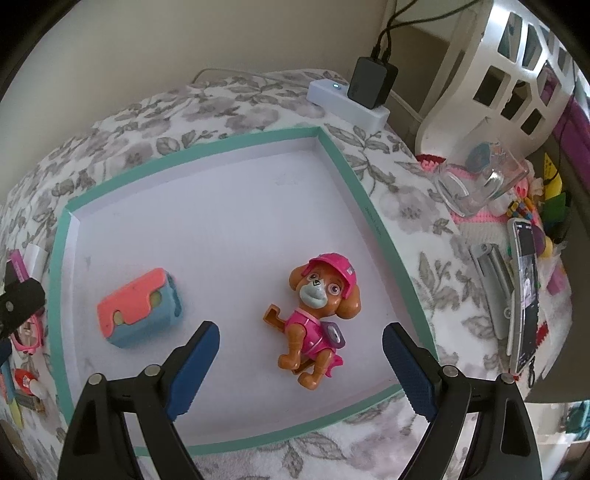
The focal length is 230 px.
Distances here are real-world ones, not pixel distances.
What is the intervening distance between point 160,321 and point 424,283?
0.21 metres

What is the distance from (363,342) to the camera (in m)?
0.15

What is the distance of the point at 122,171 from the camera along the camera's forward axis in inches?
7.78

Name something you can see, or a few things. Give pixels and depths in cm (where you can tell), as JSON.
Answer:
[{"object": "coral-and-blue toy block", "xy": [138, 308], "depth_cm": 12.5}, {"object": "teal-rimmed white tray", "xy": [372, 218], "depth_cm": 16.9}, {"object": "white basket", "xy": [498, 74]}, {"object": "glass cup", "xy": [479, 181]}, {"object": "phone", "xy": [526, 292]}, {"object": "black adapter", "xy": [354, 96], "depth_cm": 23.2}]

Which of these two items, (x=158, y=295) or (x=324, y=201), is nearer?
(x=158, y=295)

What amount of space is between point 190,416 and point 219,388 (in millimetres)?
34

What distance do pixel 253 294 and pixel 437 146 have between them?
0.32m

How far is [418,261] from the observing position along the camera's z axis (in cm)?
18.6

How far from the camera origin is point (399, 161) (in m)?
0.24

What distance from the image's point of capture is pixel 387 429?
128 millimetres

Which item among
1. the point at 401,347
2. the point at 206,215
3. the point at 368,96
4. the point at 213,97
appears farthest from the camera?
the point at 213,97

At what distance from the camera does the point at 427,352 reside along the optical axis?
78 millimetres

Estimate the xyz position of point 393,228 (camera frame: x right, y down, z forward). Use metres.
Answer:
(0.088, -0.030, 0.197)

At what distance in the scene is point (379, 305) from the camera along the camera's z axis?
165mm

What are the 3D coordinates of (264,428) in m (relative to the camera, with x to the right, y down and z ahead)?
(-0.024, 0.115, 0.123)

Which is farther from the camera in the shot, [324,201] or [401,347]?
[324,201]

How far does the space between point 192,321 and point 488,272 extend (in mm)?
301

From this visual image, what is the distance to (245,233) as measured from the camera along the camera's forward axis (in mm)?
177
